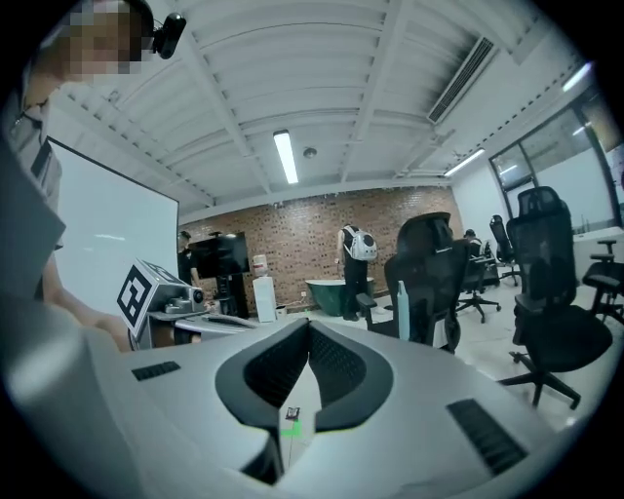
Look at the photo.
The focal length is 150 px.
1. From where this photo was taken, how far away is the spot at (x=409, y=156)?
approximately 232cm
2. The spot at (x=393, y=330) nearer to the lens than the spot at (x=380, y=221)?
yep
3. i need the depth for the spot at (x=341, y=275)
approximately 298cm
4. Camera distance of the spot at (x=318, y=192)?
approximately 314cm
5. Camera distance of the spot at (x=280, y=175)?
approximately 286cm
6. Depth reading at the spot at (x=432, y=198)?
approximately 309cm
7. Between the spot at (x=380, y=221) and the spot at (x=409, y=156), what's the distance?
approximately 152cm
